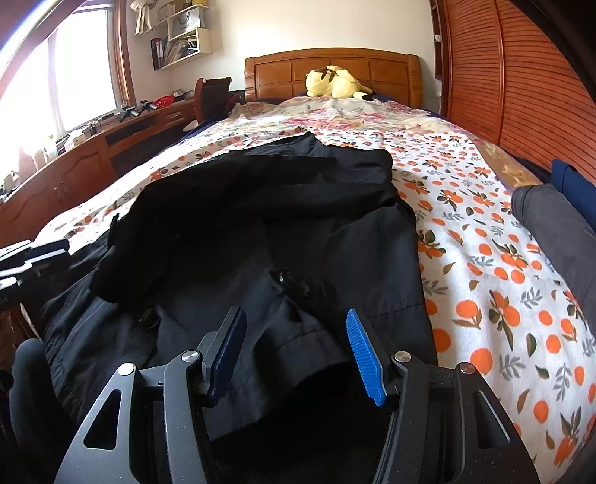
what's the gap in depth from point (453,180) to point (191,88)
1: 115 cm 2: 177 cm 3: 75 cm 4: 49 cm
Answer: 1
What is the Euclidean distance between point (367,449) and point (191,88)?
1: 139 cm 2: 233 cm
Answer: 2
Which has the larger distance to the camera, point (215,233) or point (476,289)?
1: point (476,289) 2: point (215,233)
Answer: 2
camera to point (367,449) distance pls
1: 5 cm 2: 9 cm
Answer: 2
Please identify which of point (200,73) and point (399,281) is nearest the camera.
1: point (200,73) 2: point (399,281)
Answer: 2
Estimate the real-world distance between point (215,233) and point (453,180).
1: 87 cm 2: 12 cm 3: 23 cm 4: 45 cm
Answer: 4
